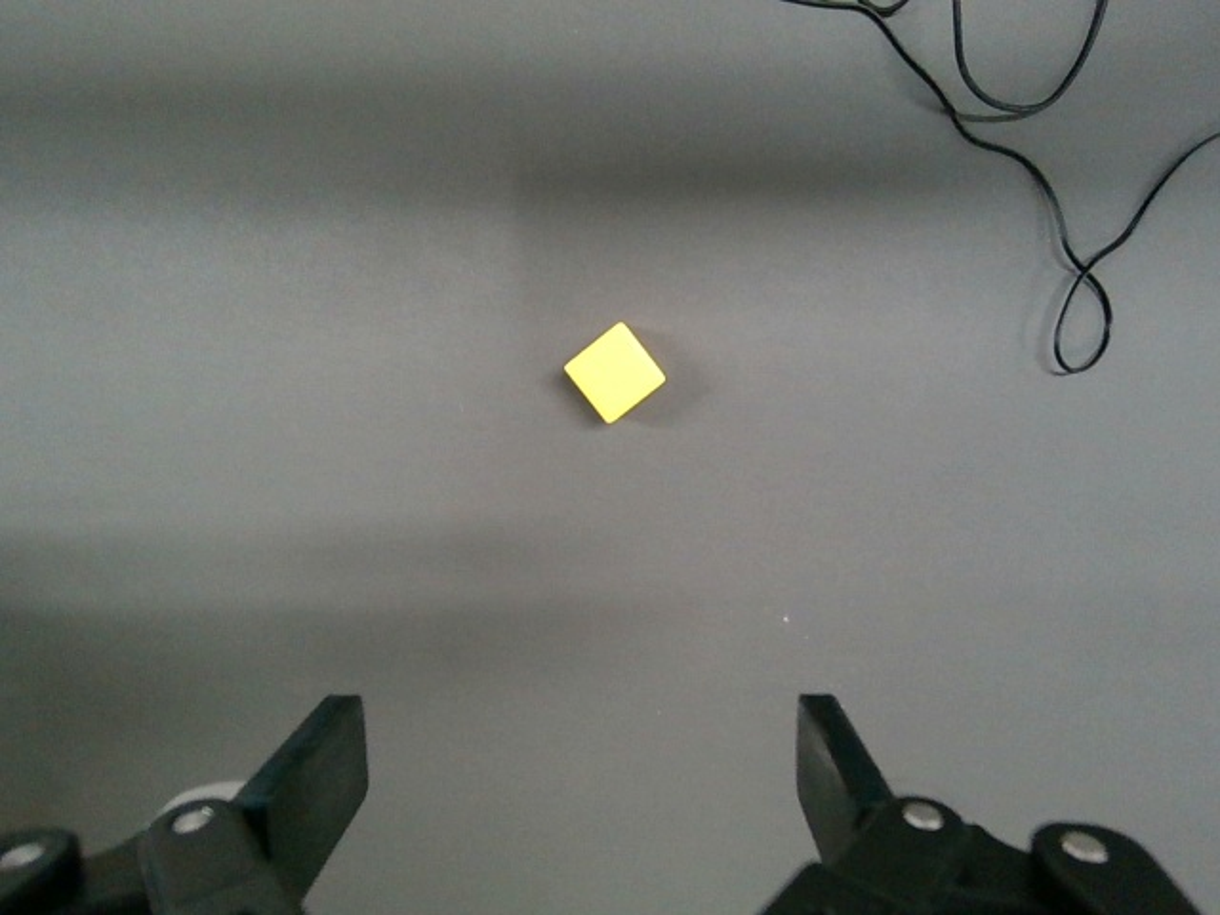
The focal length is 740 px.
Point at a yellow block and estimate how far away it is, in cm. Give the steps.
Position in the image: (616, 372)
Edge pixels: (586, 395), (645, 349)
Size in pixels = √((645 - 586)² + (395 - 349)²) = 75 px
True size ≈ 5.0 cm
Distance = focal length · true size / size in pixels = 740 · 5.0 / 75 = 49.3 cm
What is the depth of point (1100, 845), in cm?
9.5
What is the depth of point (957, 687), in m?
0.577
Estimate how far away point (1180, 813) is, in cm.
58.7
